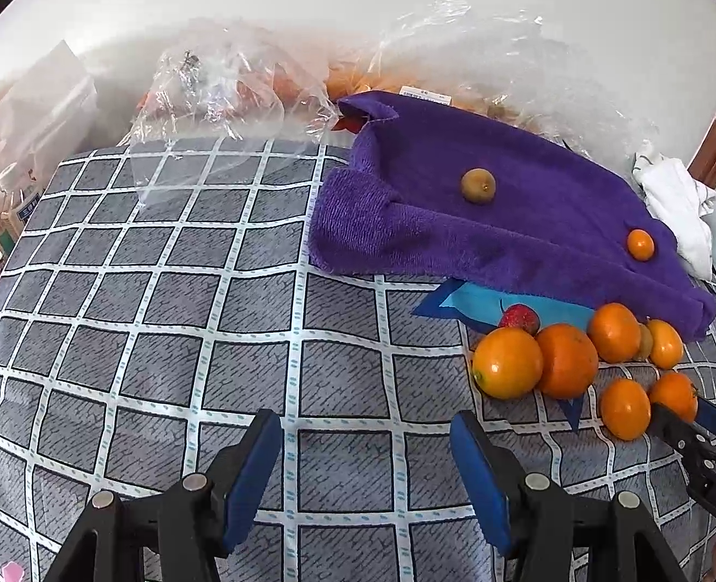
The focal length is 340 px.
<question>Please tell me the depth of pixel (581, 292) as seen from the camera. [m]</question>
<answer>About 0.186 m.</answer>
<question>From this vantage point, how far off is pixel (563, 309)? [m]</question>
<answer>It's roughly 0.190 m from the lens.</answer>
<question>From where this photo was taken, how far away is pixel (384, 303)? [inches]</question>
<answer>Pixel (384, 303) sits about 6.8 in away.</answer>
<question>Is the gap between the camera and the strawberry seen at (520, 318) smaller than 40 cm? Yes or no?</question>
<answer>Yes</answer>
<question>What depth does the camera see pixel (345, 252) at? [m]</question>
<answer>Somewhere near 0.170 m.</answer>
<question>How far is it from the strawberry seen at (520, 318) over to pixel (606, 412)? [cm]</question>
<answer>About 7.7 cm, straight-line.</answer>
